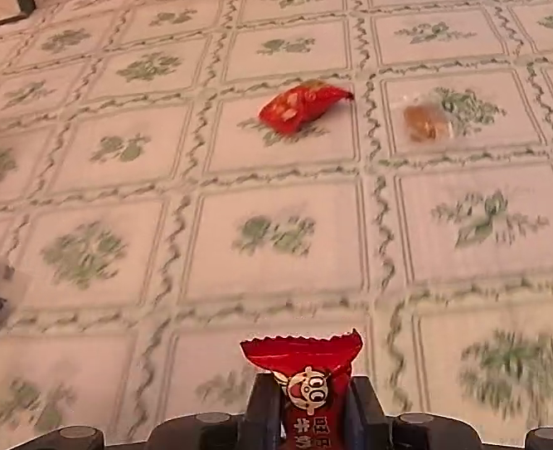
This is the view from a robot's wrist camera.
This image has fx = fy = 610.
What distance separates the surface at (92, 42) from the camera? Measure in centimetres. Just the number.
48.6
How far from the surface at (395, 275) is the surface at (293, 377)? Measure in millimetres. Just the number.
136
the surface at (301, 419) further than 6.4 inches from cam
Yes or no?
No
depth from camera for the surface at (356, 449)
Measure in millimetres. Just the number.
100
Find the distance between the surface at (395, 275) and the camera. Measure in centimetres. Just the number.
26.0
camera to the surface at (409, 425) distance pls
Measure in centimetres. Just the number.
9.4
